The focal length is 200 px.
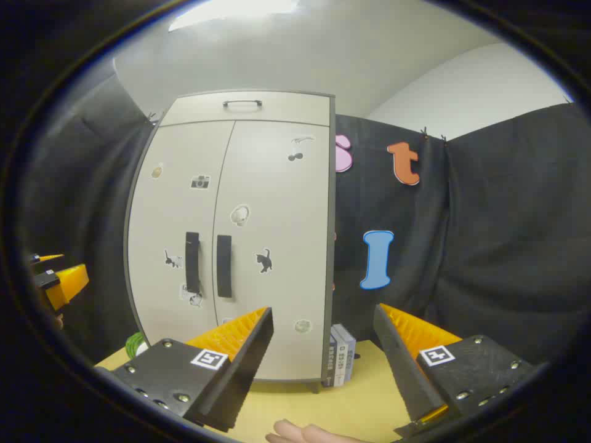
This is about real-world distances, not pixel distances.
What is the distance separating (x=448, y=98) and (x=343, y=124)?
1033 millimetres

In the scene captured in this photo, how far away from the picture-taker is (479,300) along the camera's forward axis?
21.45 inches

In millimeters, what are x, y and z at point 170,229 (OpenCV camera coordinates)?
(-301, 20, 406)

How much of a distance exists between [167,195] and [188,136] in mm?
190

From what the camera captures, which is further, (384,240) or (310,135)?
(384,240)

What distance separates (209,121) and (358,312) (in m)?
1.06

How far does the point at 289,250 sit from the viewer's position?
0.43m

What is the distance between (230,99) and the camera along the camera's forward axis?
18.67 inches

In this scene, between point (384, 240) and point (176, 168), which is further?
point (384, 240)

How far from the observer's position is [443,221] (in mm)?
854

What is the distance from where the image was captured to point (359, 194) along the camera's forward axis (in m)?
0.86

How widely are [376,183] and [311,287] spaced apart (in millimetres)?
679

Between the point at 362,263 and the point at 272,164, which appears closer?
the point at 272,164

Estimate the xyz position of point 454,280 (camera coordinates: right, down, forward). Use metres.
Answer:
(0.799, 0.346, 0.729)

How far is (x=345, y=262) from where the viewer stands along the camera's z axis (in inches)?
32.94

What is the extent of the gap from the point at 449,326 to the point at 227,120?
138.6 cm

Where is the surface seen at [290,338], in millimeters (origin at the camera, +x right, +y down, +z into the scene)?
(-23, 320, 407)

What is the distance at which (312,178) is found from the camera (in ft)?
1.51

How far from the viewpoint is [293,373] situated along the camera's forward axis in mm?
389

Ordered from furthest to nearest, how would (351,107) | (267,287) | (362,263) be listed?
1. (351,107)
2. (362,263)
3. (267,287)

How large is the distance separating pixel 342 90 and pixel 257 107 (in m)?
1.91

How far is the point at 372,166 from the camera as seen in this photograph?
88.0 cm

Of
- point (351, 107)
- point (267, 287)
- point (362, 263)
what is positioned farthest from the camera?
point (351, 107)
